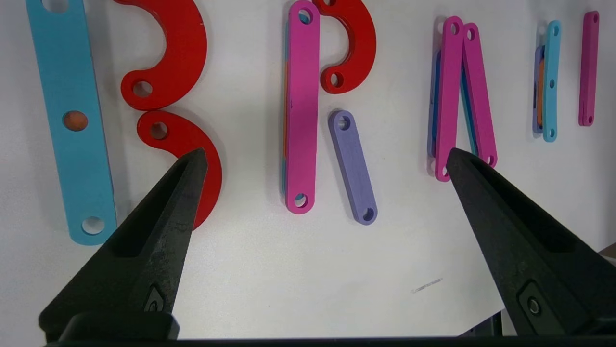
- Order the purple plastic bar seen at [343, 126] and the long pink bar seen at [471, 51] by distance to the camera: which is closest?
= purple plastic bar
